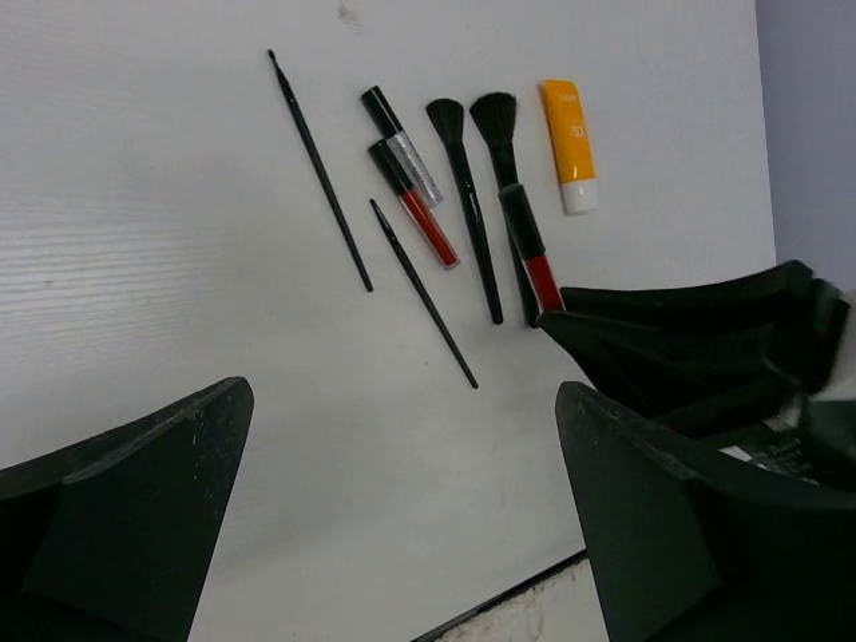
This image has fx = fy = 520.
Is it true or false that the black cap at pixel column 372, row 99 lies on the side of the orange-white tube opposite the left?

false

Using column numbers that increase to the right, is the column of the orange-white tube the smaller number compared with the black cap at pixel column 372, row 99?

no

